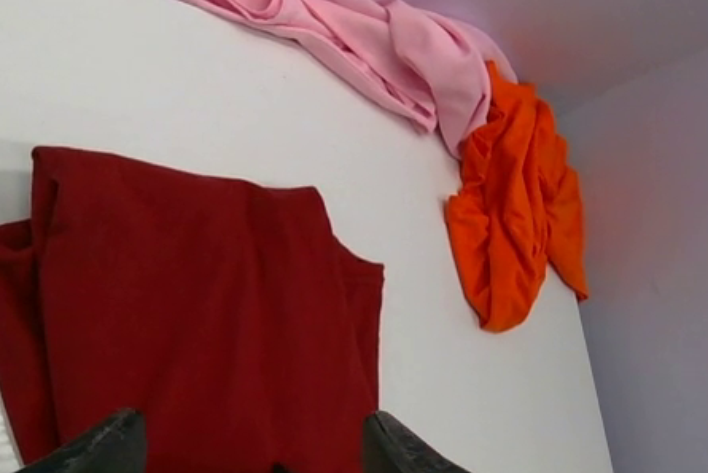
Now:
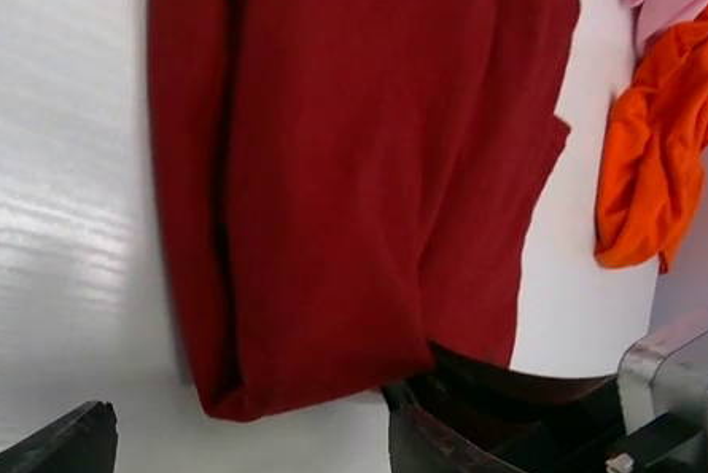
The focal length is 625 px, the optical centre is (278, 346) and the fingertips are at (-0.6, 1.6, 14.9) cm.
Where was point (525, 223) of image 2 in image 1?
[372, 348]
